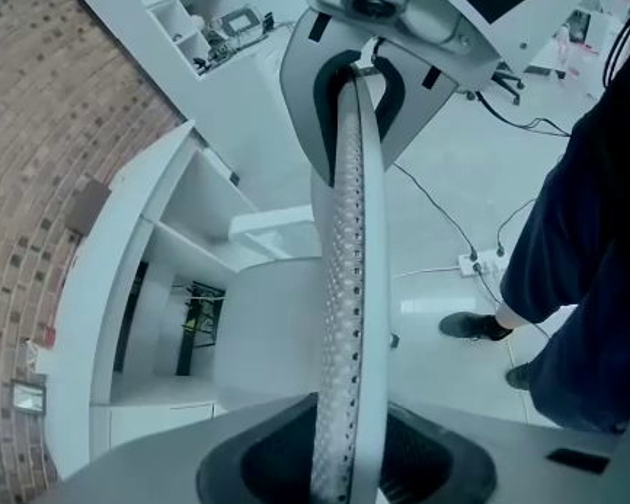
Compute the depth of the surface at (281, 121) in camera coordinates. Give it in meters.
1.203m
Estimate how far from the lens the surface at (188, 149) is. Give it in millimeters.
652mm
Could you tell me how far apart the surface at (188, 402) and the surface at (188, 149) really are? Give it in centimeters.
81.2cm
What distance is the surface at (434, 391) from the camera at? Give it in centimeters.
62.1cm
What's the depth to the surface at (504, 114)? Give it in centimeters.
110.5cm
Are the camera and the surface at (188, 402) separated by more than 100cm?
No
